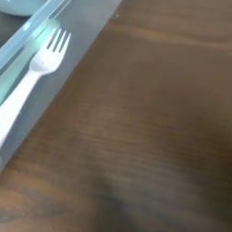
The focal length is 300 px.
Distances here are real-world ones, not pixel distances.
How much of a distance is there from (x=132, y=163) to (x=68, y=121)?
2.49 inches

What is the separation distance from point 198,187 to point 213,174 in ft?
0.053

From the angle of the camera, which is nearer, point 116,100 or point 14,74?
point 14,74

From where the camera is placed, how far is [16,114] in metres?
0.167

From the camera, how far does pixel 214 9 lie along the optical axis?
1.118 feet

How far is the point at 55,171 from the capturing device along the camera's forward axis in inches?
8.77

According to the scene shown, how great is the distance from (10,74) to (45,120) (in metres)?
0.093

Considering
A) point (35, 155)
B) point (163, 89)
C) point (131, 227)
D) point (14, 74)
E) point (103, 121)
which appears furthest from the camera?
point (163, 89)

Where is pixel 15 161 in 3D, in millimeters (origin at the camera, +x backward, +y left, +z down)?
(-226, 76, 34)

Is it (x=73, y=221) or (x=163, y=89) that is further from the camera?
(x=163, y=89)

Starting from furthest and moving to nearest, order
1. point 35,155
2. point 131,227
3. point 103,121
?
point 103,121
point 35,155
point 131,227

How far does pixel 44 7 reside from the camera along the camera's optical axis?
0.178 metres

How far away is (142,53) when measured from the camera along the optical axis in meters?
0.296

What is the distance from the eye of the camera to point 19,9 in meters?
0.298

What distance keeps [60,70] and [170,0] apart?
0.175 m

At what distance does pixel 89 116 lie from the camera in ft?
0.827

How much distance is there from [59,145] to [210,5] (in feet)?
0.796

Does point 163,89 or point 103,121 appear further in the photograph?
point 163,89

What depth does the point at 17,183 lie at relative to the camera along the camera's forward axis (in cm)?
21.6

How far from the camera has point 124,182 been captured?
0.220m

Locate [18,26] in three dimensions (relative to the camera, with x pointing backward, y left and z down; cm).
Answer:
(-31.1, 10.4, -9.5)

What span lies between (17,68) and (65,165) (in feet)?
0.297

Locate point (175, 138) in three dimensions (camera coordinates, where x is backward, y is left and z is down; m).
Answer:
(-0.243, -0.047, 0.017)
